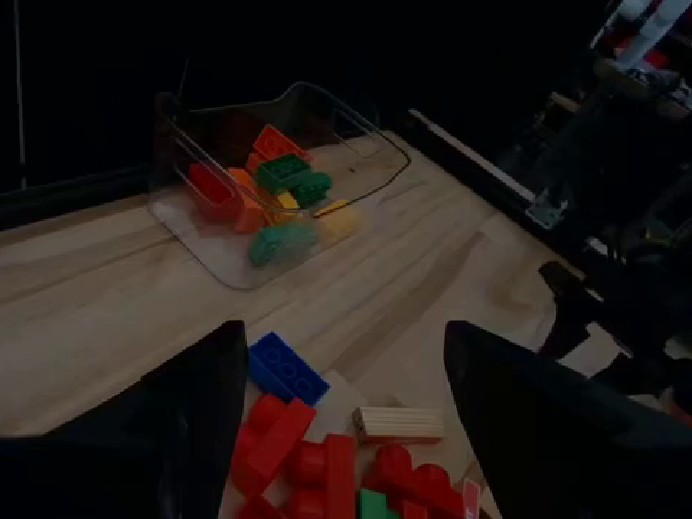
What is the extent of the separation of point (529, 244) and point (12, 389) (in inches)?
29.46

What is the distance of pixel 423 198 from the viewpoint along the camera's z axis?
0.750 m

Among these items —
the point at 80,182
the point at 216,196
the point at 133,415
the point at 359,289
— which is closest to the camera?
the point at 133,415

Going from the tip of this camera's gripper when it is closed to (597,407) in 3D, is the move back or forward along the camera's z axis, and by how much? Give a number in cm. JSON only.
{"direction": "back", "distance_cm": 4.2}

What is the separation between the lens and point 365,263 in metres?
0.547

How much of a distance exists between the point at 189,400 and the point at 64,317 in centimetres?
31.4

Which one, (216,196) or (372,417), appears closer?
(372,417)

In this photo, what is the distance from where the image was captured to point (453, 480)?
37.9 centimetres

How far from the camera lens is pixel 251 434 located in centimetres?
30.8

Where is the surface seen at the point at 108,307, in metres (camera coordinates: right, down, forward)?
(-0.184, 0.037, 0.346)

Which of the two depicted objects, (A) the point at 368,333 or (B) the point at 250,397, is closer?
(B) the point at 250,397

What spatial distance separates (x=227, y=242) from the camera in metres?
0.460

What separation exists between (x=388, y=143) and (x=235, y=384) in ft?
2.633

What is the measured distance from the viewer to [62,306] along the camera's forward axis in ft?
1.079

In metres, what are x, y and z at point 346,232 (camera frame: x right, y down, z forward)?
(0.000, -0.032, 0.567)

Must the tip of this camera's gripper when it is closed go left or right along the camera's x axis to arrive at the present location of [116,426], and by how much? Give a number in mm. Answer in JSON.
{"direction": "left", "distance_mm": 31}

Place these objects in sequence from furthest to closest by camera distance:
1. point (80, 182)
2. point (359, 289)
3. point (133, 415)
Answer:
point (359, 289) > point (80, 182) > point (133, 415)

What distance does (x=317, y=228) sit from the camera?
509 mm

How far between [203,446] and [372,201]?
603 mm

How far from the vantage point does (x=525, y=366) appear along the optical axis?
3.22 inches

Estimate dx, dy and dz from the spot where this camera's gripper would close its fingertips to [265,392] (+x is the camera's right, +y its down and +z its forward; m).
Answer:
(-0.062, 0.081, 0.241)

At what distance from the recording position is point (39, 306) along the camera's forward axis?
320mm

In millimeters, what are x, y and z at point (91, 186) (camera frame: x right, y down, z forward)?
(-234, -67, 410)

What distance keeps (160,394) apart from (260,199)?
1.330 ft

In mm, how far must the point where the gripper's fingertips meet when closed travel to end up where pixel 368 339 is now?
350

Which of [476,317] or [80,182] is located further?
[476,317]

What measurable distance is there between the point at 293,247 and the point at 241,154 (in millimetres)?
159
